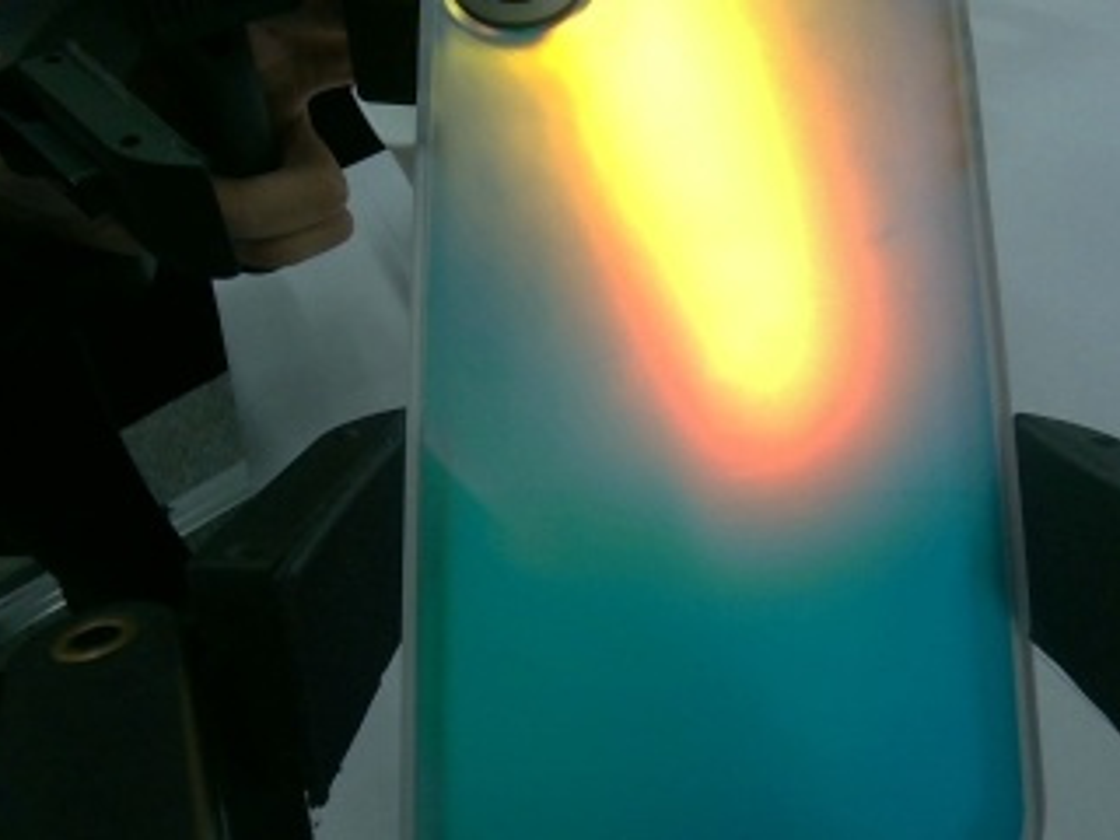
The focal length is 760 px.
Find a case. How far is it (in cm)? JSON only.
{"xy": [722, 435], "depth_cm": 7.6}
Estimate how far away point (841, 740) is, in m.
0.075
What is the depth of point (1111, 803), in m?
0.179
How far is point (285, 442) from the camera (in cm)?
34.3
